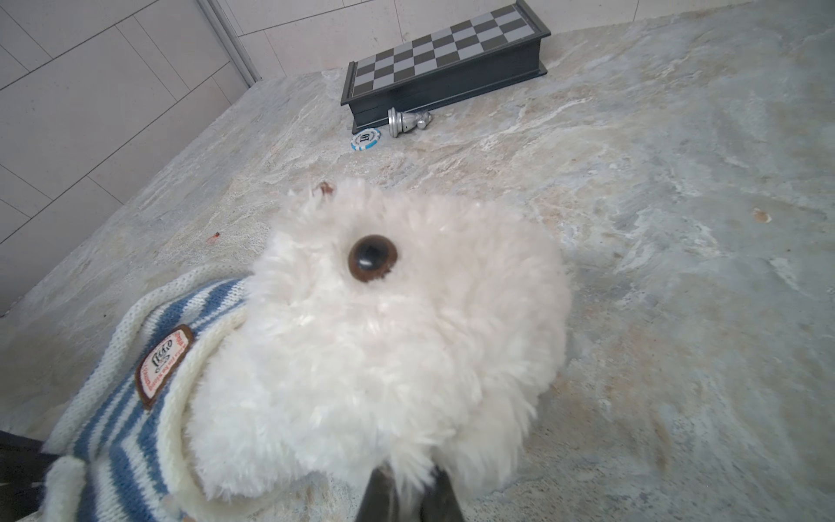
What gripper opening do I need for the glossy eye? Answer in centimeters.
~1.6 cm
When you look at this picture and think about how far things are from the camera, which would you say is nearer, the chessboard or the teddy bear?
the teddy bear
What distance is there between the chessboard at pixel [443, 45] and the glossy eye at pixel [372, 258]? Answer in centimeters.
~41.0 cm
